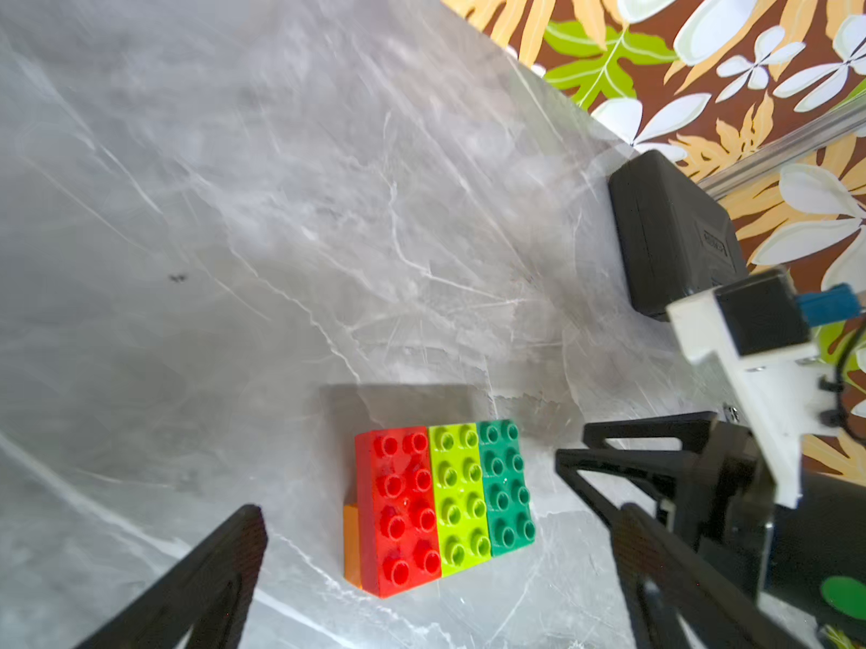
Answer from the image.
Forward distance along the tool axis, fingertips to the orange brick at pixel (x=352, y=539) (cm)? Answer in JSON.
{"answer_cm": 5.1}
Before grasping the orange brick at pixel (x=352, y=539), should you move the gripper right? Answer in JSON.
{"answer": false}
